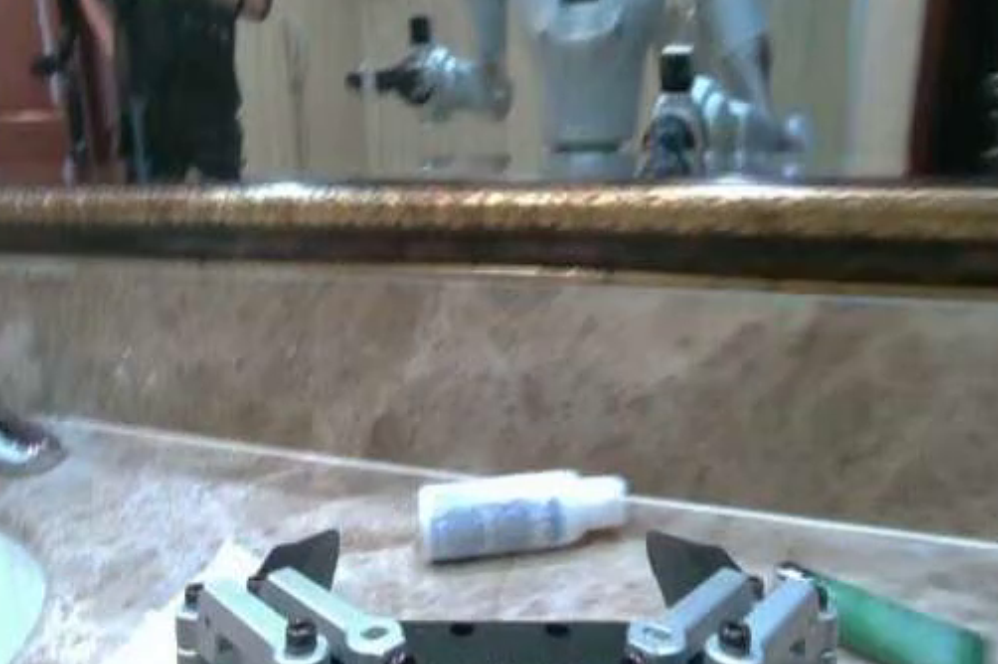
Prompt: Tell me the distance from the viewpoint to the green tube at (x=939, y=655). Report lengths in centimeters. Roughly is fine. Format: JSON
Response: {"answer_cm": 33}

Prompt: Longest side of the small white tube at (x=545, y=509) — how long? Report lengths in centimeters. Roughly is fine. Format: JSON
Response: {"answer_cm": 14}

Prompt: How far is it from the green tube at (x=939, y=655) over to the small white tube at (x=545, y=509)? Report lengths in centimeters. Roughly is fine. Format: JSON
Response: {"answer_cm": 22}

Prompt: Please tell me the depth of the small white tube at (x=545, y=509) as seen from the camera. Report lengths in centimeters. Roughly is fine. Format: JSON
Response: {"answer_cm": 43}

